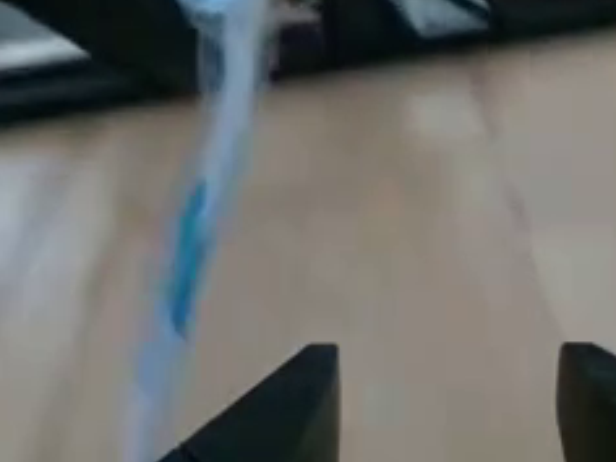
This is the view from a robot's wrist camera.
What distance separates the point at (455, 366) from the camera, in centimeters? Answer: 30.5 cm or so.
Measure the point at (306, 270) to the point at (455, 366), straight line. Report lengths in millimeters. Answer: Somewhere around 95 mm.
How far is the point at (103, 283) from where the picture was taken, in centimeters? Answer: Its depth is about 39.8 cm.
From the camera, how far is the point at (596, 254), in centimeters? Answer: About 34.4 cm.
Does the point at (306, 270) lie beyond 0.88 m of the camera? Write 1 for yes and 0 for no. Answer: 0
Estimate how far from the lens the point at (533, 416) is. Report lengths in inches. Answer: Its depth is about 10.9 in.
